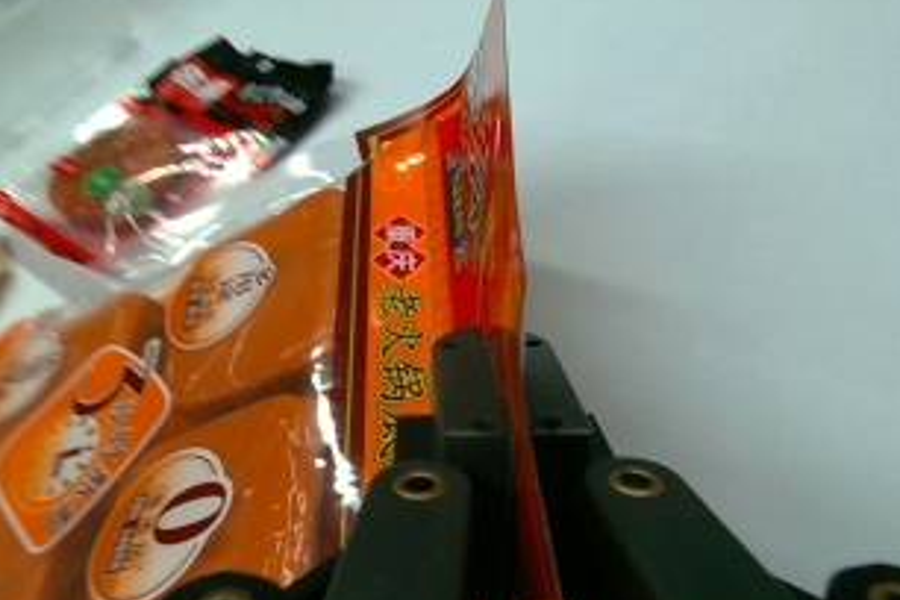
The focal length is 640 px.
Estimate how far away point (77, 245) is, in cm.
26.5
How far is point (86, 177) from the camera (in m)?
0.279
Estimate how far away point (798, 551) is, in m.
0.141
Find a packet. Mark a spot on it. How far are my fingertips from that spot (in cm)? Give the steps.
Where the fingertips would meet: at (481, 369), depth ≈ 11.2 cm
Packet: at (210, 122), depth ≈ 29.9 cm
Ahead = object depth − fingertip depth = 29.9 − 11.2 = 18.7 cm
Right of the fingertips ≈ -11.2 cm
Down from the fingertips ≈ -10.5 cm
Total distance = √(ahead² + right² + down²) = √(18.7² + (-11.2)² + (-10.5)²) = 24.2 cm
